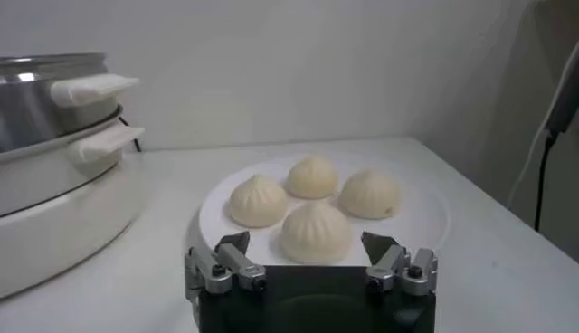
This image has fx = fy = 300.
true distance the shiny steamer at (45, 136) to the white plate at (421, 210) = 42.4 centimeters
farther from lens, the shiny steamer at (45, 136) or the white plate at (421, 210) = the white plate
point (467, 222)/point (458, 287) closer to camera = point (458, 287)
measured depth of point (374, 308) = 13.3 centimeters
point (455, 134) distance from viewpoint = 68.4 centimeters
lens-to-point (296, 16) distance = 57.2 centimeters
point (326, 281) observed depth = 15.1 centimeters
